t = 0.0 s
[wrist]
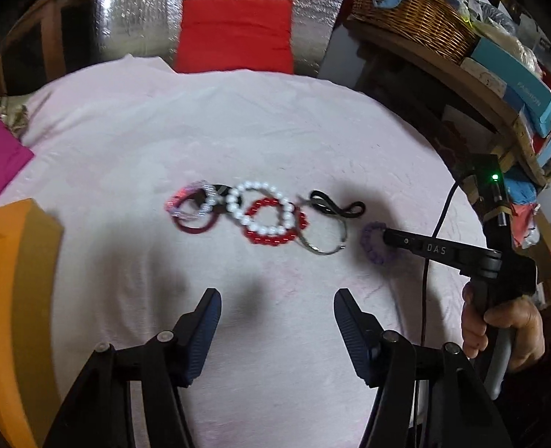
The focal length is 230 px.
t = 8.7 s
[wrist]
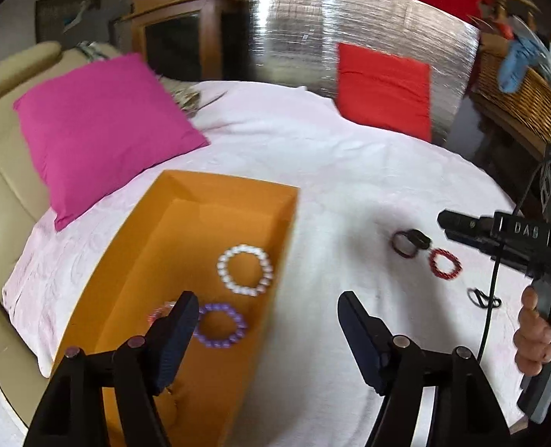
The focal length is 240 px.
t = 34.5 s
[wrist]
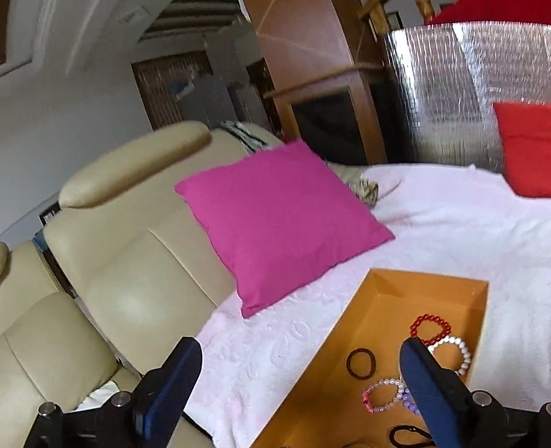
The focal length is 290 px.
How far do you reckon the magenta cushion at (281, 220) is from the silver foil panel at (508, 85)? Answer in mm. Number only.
998

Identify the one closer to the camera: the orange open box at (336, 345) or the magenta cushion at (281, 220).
orange open box

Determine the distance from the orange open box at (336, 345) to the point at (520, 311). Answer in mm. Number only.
312

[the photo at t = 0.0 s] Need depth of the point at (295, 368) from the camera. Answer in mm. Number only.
158

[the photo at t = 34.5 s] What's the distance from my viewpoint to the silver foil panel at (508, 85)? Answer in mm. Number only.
701

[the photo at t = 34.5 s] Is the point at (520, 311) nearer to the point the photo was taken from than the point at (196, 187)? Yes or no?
yes

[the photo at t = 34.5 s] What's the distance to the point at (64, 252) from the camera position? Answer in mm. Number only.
599

